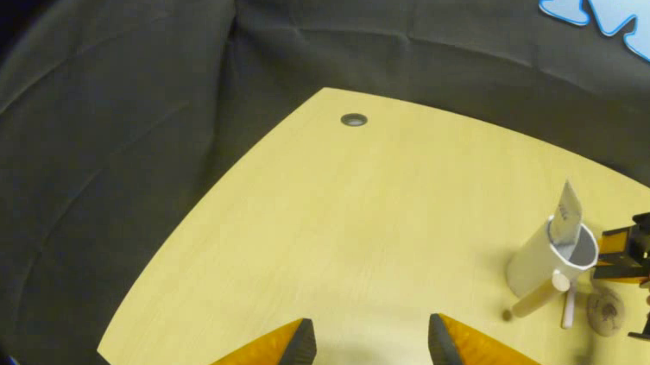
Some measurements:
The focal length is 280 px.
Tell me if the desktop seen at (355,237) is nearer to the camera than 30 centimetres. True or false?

False

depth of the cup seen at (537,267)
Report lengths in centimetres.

Estimated at 24.4 centimetres.

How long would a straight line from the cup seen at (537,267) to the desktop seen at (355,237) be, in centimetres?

They're about 25.6 centimetres apart.

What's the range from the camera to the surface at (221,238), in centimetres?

About 39.4 centimetres from the camera.

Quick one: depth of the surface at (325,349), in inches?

About 10.3 inches.

